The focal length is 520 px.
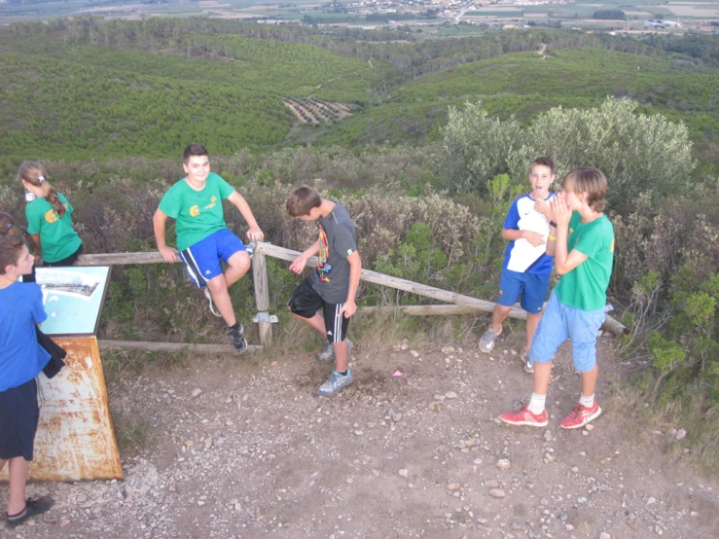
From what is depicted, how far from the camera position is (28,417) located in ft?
9.47

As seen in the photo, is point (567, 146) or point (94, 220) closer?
point (94, 220)

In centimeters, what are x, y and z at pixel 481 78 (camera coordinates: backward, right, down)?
(-5603, 1305, -2052)

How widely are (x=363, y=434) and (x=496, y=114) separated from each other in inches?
1156

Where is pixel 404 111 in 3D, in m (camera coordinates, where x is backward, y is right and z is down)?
(-39.88, 3.42, -12.07)

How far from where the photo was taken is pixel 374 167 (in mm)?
15703

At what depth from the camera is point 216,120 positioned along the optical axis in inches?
1743

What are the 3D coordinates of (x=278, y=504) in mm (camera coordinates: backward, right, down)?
(-3141, -486, 1413)

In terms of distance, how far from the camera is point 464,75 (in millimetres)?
60031

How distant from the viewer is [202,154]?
12.5 ft

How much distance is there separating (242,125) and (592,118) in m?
39.0

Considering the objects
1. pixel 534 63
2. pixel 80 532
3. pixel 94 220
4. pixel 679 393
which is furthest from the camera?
pixel 534 63

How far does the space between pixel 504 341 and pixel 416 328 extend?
2.58ft

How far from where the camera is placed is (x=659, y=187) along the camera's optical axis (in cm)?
812

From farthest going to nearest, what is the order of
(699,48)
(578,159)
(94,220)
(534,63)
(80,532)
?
(699,48)
(534,63)
(578,159)
(94,220)
(80,532)

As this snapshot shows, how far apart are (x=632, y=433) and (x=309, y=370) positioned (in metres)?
2.42

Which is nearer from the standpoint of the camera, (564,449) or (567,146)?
(564,449)

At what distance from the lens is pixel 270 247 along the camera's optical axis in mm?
4219

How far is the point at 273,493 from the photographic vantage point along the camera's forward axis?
10.6 ft

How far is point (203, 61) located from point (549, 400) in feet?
251

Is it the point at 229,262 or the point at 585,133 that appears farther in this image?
the point at 585,133

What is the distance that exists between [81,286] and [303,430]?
5.78 feet

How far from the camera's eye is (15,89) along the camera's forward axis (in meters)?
40.2
